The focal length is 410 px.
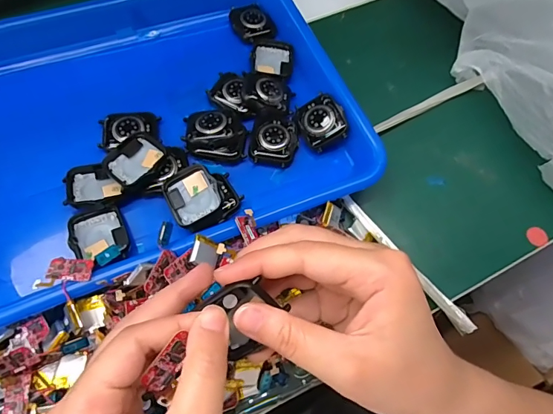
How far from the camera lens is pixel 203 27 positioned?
39.4 centimetres

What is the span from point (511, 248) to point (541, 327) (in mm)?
479

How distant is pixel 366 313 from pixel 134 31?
329 millimetres

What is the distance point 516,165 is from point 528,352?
1.618 ft

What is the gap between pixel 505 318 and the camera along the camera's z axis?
0.700 m

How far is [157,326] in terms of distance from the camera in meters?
0.182

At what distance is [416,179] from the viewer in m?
0.363

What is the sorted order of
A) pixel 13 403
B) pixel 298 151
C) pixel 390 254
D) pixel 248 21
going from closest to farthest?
pixel 390 254 < pixel 13 403 < pixel 298 151 < pixel 248 21

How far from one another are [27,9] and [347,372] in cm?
110.5

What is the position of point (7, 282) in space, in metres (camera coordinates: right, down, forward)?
(-0.188, 0.053, 0.282)

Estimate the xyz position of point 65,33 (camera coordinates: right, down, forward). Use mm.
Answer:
(-184, -152, 354)

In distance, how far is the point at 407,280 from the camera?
18.9 cm

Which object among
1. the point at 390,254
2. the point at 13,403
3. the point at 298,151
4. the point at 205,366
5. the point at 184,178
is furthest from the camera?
the point at 298,151

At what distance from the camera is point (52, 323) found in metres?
0.262

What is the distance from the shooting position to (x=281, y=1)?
0.384 metres

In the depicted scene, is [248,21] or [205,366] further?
[248,21]

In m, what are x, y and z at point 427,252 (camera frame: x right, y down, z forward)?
(0.124, 0.037, 0.345)

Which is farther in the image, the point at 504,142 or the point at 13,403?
the point at 504,142

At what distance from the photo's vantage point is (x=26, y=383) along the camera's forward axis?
9.55 inches

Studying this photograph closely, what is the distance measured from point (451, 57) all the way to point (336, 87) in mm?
130

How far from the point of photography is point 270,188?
32.4 cm

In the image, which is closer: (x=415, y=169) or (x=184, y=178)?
(x=184, y=178)

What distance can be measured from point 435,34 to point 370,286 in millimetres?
330
